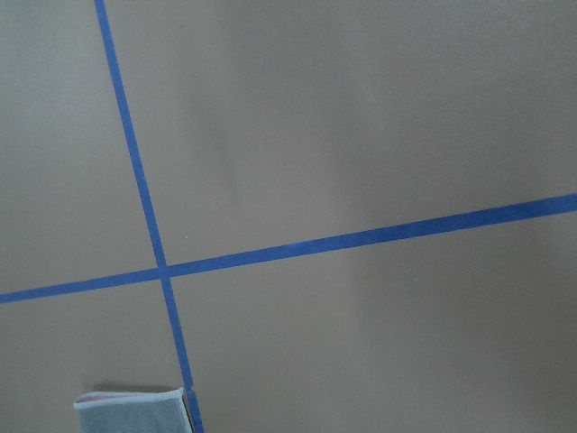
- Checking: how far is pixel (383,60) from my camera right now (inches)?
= 10.7
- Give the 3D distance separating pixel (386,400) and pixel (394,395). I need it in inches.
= 0.3
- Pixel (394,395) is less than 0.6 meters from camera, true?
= Yes.
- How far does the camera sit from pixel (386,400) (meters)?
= 0.296
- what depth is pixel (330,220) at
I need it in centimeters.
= 29.8
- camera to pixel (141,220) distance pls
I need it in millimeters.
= 361
